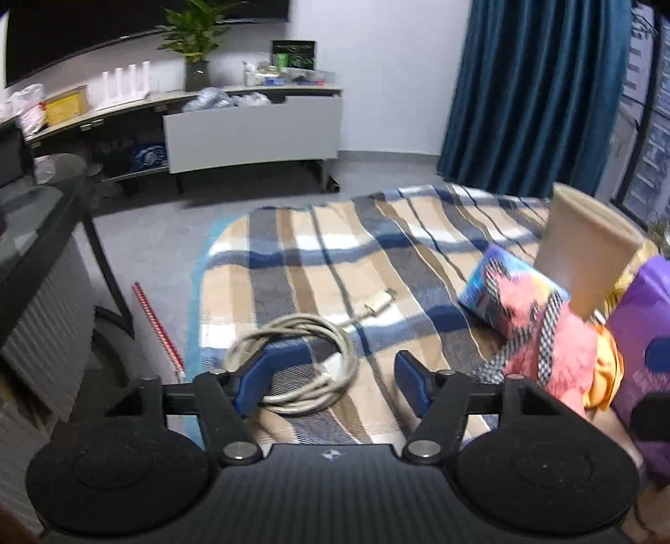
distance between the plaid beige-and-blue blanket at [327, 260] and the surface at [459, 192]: 25.2 cm
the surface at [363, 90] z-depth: 138.1 cm
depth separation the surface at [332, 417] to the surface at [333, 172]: 133.9 cm
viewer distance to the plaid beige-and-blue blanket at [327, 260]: 26.0 cm
